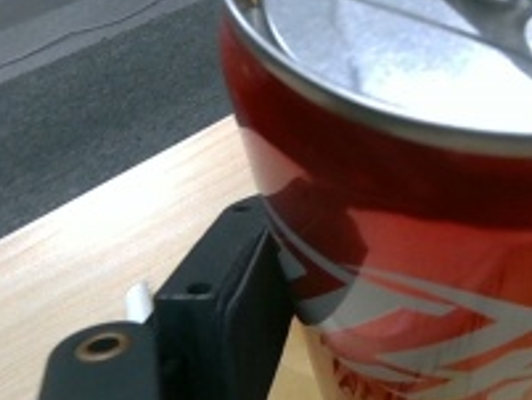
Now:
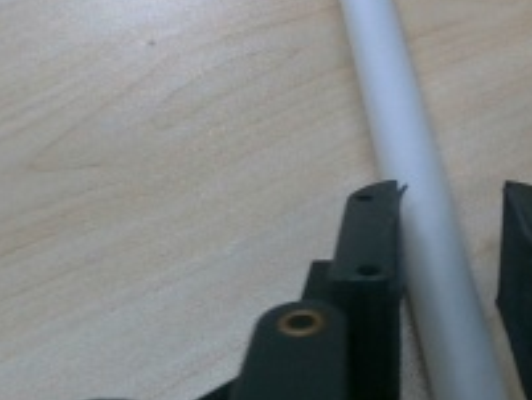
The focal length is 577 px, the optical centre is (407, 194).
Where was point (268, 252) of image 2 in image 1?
out of view
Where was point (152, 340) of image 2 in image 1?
out of view
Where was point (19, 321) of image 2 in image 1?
out of view
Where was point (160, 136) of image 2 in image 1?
out of view
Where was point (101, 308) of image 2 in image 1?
out of view
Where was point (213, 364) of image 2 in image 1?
out of view
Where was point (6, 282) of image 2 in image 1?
out of view
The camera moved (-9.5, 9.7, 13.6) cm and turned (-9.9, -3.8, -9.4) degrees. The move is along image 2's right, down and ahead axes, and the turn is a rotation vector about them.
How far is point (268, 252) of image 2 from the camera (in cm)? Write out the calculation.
Match in image 1: out of view, so can't triangulate
Estimated depth ≈ 11.4 cm
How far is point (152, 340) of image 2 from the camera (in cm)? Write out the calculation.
Match in image 1: out of view, so can't triangulate
Estimated depth ≈ 10.6 cm
